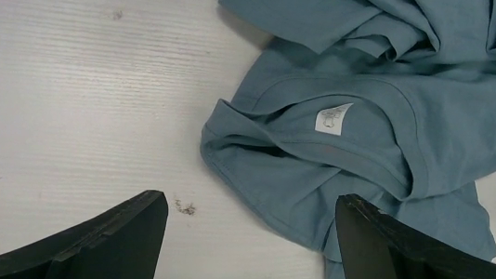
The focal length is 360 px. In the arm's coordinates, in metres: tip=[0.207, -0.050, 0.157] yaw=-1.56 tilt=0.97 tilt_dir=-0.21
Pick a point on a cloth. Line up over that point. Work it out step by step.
Cloth: at (398, 86)
Going straight down, the gripper lands at: (199, 188)
Offset right in the image ≈ 0.154 m
Offset up in the image ≈ 0.084 m
Image right, in the arm's axes = (cos(yaw), sin(yaw)) = (cos(-1.56), sin(-1.56)) = (0.011, -1.000)
Image up, in the arm's axes = (-sin(yaw), cos(yaw)) = (1.000, 0.011)
Move = offset right × image right + offset up × image up = 0.154 × (0.011, -1.000) + 0.084 × (1.000, 0.011) = (0.086, -0.153) m
New position = tip + move = (0.207, -0.050) + (0.086, -0.153) = (0.293, -0.203) m
Distance to move = √(0.086² + (-0.153)²) = 0.176 m
Lined up already (within 0.02 m)? 0.176 ≥ 0.02, so no
